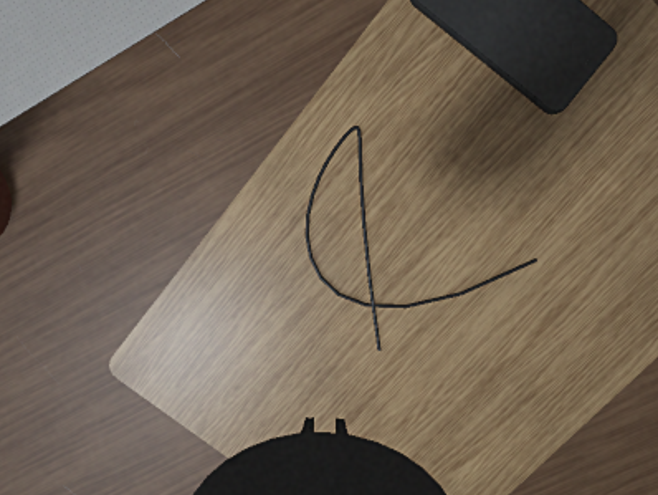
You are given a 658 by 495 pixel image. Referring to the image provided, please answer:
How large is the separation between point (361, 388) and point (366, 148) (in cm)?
20.7

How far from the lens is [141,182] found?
32.8 cm

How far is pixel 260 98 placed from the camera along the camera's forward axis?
314mm

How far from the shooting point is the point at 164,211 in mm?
332

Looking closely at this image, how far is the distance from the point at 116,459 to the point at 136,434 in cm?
3.4

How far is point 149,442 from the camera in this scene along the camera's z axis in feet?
1.223

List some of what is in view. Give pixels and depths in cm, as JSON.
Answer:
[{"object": "phone", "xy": [513, 17], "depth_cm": 29.2}]

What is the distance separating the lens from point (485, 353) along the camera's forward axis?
349mm

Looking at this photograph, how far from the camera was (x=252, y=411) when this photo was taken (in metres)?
0.363

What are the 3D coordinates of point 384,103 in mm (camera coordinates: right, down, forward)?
(43, -111, 312)

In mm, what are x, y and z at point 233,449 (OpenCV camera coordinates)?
(-88, 187, 371)

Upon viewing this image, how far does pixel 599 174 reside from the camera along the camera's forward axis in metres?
0.320

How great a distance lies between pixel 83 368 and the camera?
360 millimetres

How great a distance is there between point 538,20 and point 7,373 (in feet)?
1.725

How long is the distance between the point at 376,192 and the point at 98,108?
0.229 meters
